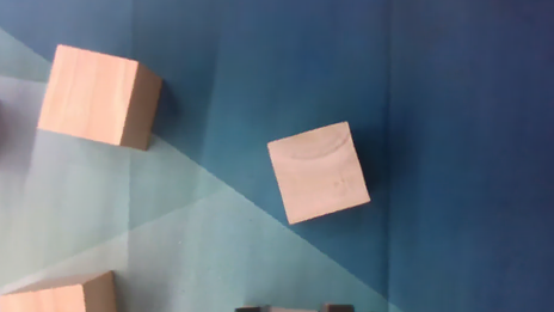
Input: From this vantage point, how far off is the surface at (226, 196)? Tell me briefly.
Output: That's 17.1 inches.
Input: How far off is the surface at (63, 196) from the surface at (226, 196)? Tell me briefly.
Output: It's about 5.1 inches.
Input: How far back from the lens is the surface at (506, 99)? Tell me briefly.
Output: 16.7 inches.
